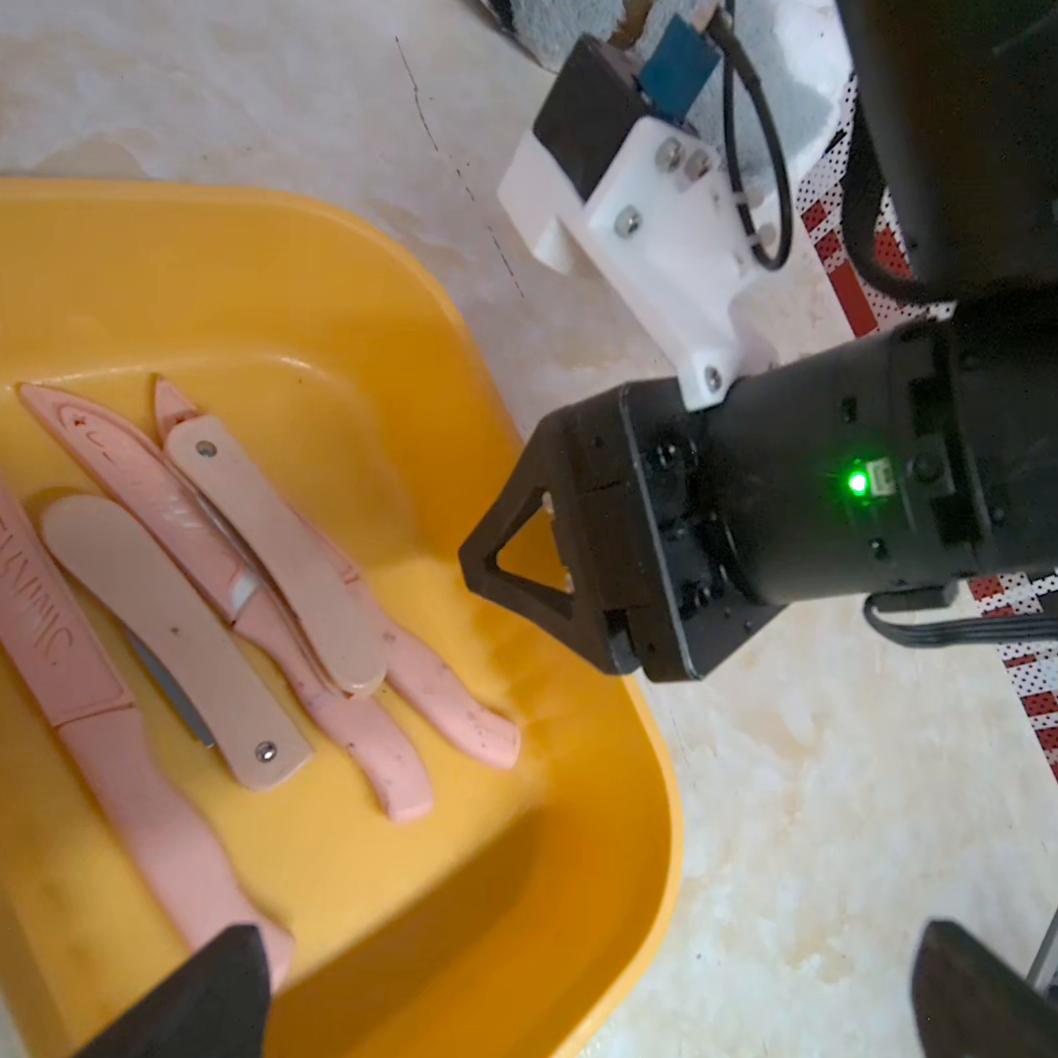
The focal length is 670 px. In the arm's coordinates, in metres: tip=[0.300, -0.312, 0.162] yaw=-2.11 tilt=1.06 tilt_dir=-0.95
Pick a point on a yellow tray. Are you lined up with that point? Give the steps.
Yellow tray: at (138, 203)
Where the gripper would land if it went straight down: (301, 943)
Gap right in the image ≈ -0.090 m
Gap up in the image ≈ 0.170 m
Image right, in the arm's axes = (cos(yaw), sin(yaw)) = (cos(-2.11), sin(-2.11)) = (-0.513, -0.858)
Image up, in the arm's axes = (-sin(yaw), cos(yaw)) = (0.858, -0.513)
Move = gap right · image right + gap up · image up = -0.090 · (-0.513, -0.858) + 0.170 · (0.858, -0.513) = (0.192, -0.010) m
Goal = tip + move = (0.300, -0.312) + (0.192, -0.010) = (0.492, -0.322) m
Distance to move = √(0.192² + (-0.010)²) = 0.192 m
Lined up (within 0.02 m)? 0.192 ≥ 0.02, so no
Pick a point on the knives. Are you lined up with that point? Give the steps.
Knives: at (199, 610)
Where the gripper would land if it went straight down: (301, 943)
Gap right in the image ≈ -0.049 m
Gap up in the image ≈ 0.087 m
Image right, in the arm's axes = (cos(yaw), sin(yaw)) = (cos(-2.11), sin(-2.11)) = (-0.513, -0.858)
Image up, in the arm's axes = (-sin(yaw), cos(yaw)) = (0.858, -0.513)
Move = gap right · image right + gap up · image up = -0.049 · (-0.513, -0.858) + 0.087 · (0.858, -0.513) = (0.100, -0.003) m
Goal = tip + move = (0.300, -0.312) + (0.100, -0.003) = (0.400, -0.315) m
Distance to move = √(0.100² + (-0.003)²) = 0.100 m
Lined up (within 0.02 m)? 0.100 ≥ 0.02, so no
